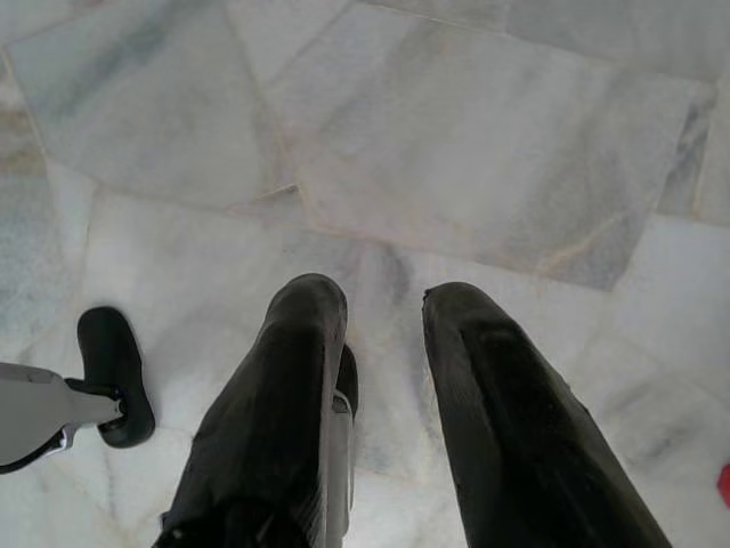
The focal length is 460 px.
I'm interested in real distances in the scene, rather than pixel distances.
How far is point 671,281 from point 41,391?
787mm

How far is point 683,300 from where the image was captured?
0.66m

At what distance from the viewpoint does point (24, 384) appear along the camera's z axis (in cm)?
42.3

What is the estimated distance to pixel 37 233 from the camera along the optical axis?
646 mm

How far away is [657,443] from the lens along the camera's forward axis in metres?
0.66

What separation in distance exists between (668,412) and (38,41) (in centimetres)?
103.8

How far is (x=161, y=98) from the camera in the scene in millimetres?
647

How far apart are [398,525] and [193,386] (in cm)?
35.2

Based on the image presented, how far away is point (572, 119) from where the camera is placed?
2.153ft

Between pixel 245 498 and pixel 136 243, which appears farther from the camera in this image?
pixel 136 243

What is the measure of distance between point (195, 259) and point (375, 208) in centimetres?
26.4

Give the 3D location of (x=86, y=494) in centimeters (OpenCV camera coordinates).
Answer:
(-39.7, 32.1, 65.2)

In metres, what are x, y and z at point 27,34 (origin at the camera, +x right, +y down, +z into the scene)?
(-0.473, -0.329, 0.644)

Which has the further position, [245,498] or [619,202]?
[619,202]

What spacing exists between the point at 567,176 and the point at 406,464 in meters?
0.47

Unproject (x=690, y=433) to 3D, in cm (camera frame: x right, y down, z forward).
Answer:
(46.6, 23.4, 65.5)

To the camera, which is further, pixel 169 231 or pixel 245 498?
pixel 169 231

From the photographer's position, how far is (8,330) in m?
0.65

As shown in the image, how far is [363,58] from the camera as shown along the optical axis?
2.136ft

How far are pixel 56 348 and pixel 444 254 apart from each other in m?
0.57

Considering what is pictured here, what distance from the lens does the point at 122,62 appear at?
0.65 m
